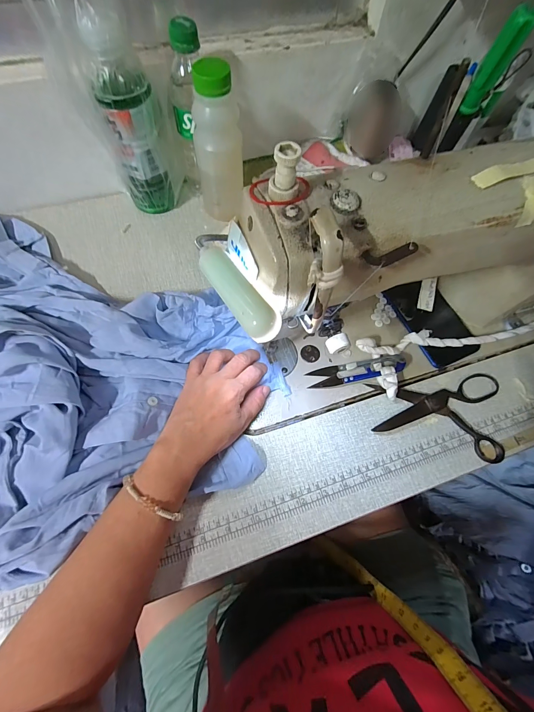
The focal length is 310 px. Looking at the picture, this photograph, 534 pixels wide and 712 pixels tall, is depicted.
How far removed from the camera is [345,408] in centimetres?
37.0

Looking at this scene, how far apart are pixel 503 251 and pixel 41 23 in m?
0.468

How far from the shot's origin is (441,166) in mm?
220

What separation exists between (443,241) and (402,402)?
0.214m

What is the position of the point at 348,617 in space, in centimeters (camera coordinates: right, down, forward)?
(8.5, 27.1, 32.2)

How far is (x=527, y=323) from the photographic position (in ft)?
1.406

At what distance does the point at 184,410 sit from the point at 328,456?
0.167 meters

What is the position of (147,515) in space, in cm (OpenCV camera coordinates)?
(-10.4, 13.9, 26.9)

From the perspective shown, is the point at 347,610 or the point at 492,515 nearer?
the point at 347,610

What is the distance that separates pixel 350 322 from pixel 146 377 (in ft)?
0.876

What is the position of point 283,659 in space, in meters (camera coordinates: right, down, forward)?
(0.016, 0.287, 0.292)

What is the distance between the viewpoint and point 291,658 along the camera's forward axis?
0.291 m

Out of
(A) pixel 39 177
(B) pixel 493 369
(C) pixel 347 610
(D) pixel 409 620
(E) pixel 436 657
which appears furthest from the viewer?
(A) pixel 39 177

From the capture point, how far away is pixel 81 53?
31.1 cm

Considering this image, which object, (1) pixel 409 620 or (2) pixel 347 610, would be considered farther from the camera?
(2) pixel 347 610

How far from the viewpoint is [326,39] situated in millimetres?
412

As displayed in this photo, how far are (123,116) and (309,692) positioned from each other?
0.582 meters

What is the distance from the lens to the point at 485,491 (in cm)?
47.9

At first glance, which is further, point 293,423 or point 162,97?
point 162,97

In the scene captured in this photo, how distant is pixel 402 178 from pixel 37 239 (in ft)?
1.548

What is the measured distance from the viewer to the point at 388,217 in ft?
0.659

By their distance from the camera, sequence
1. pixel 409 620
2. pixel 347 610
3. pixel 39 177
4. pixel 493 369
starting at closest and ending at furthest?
pixel 409 620
pixel 347 610
pixel 493 369
pixel 39 177

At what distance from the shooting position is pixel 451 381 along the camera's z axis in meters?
0.389
